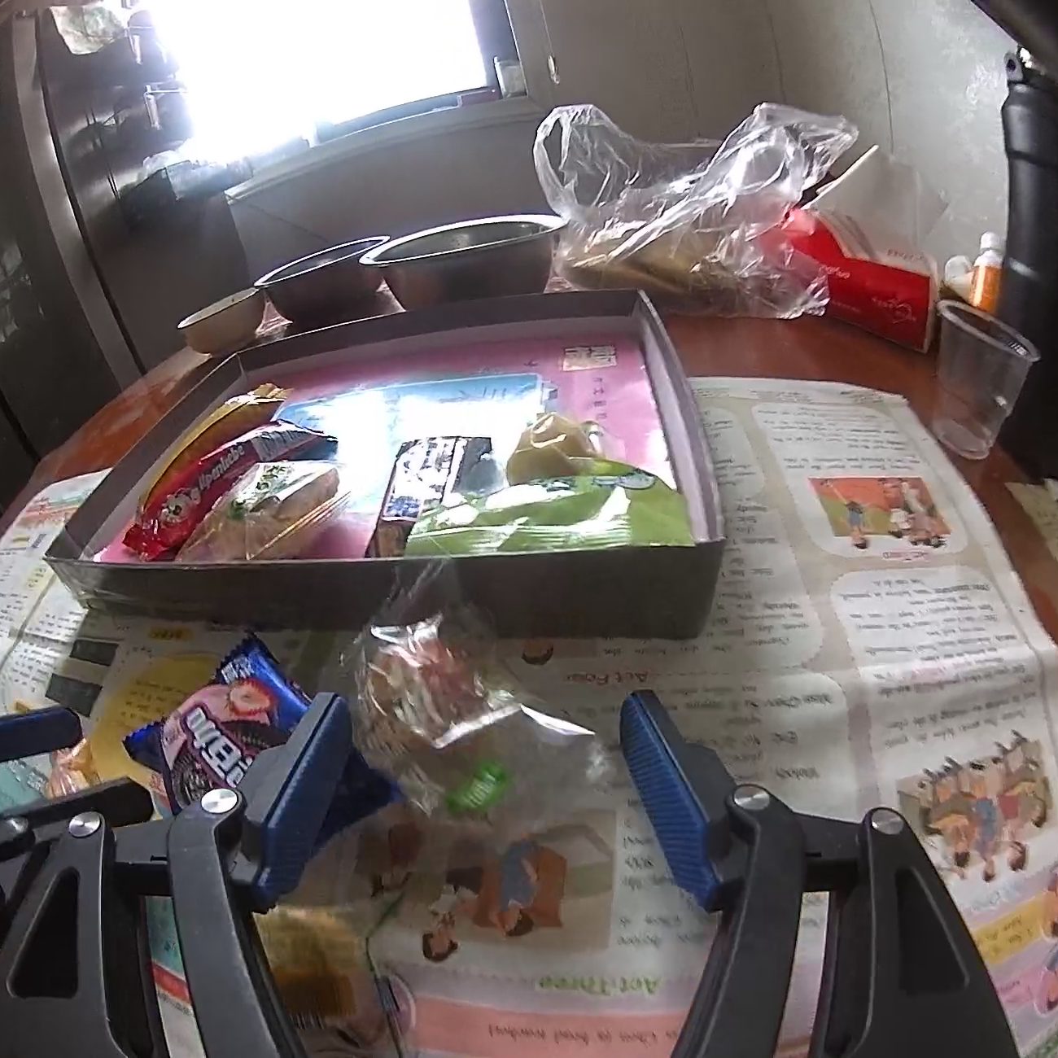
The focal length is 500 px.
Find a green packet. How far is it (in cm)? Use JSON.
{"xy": [618, 504], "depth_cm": 13.2}
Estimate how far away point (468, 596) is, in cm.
13.9
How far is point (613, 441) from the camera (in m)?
0.205
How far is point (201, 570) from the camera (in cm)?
15.0
